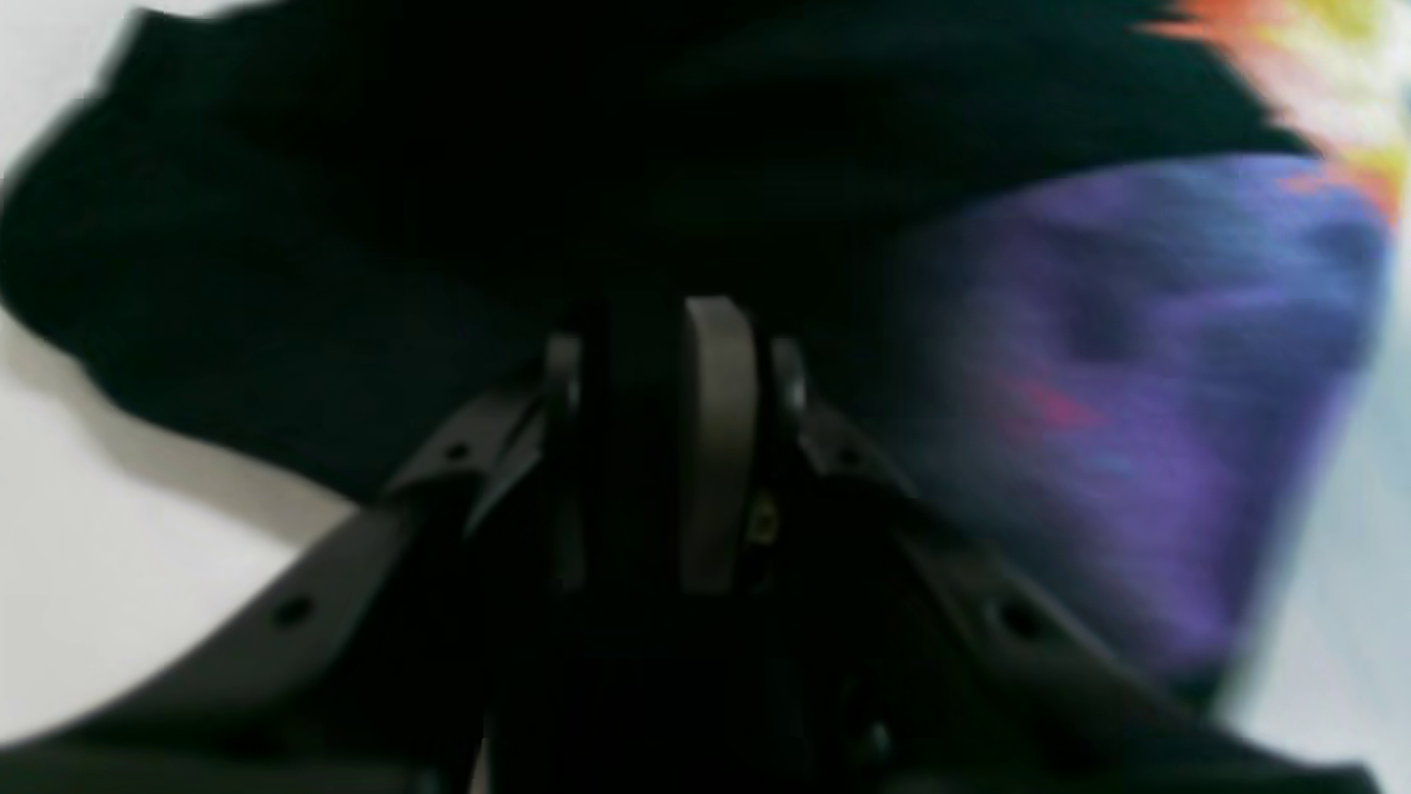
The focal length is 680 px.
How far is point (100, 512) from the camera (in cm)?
17.4
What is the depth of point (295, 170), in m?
0.161
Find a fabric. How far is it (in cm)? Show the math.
Pixel: (1178, 80)
Endpoints: (131, 41), (1371, 337)
Span in pixels = sqrt((1371 - 131)^2 + (337 - 41)^2) = 1275 px
Real span ≈ 31.2 cm
Depth = focal length * real span / span in pixels = 680 * 31.2 / 1275 = 16.6 cm
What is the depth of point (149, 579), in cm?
17.0
